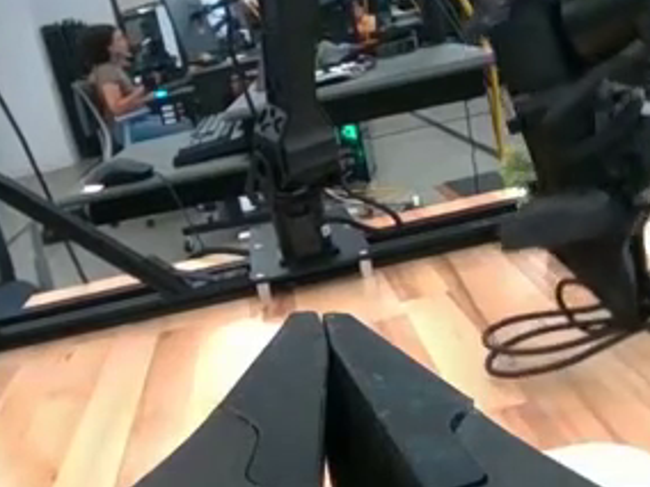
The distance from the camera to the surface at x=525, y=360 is 54.3 centimeters.
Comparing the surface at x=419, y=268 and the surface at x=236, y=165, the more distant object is the surface at x=236, y=165.
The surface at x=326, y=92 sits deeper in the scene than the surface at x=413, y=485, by 118.9 centimeters.
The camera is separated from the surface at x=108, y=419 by 56.4 centimeters.
